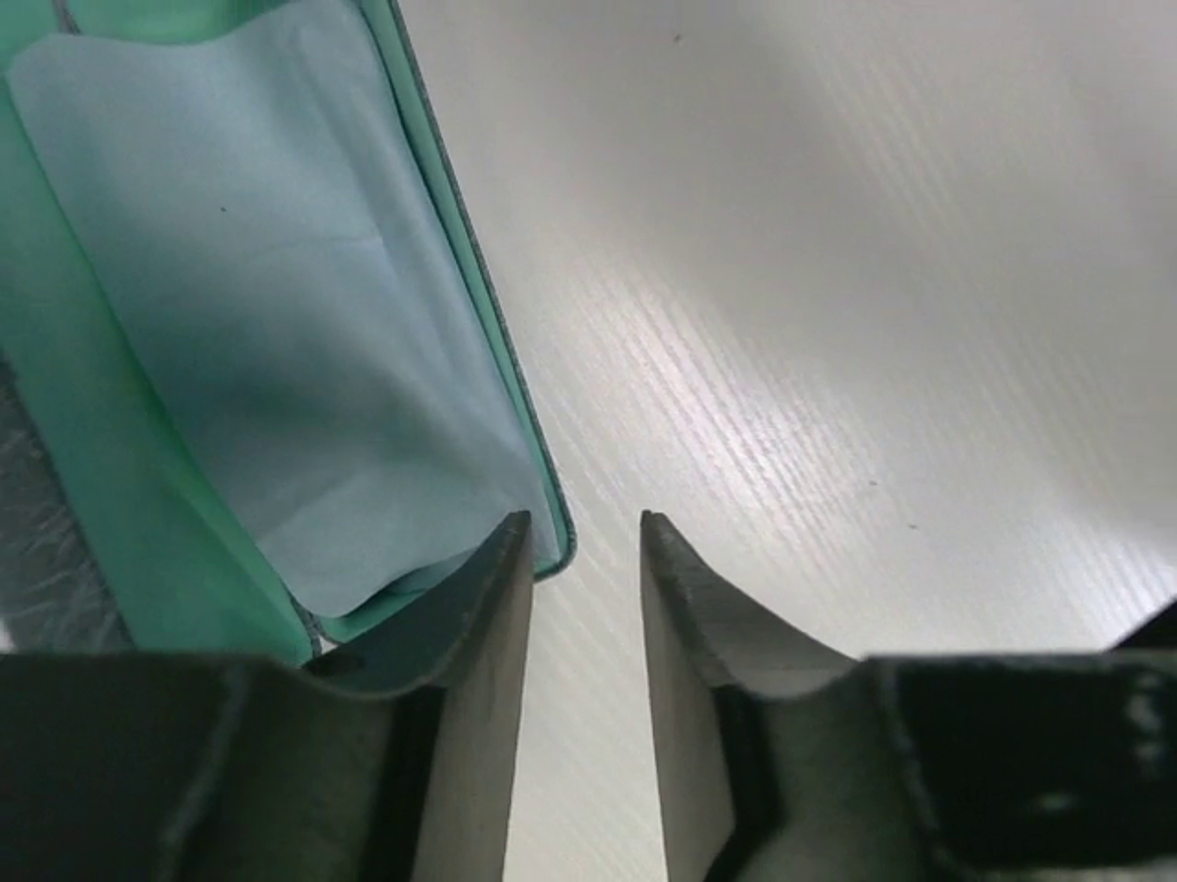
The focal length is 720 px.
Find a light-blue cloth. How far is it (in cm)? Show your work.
Pixel: (234, 175)
Endpoints: (184, 46), (391, 581)
Apparent size = √((391 - 184)² + (581 - 46)²) = 574 px
True size ≈ 12.9 cm
Distance from the camera = focal length × true size / apparent size = 720 × 12.9 / 574 = 16.2 cm
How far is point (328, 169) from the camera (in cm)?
17.1
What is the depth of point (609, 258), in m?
0.187
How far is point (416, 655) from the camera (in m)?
0.079
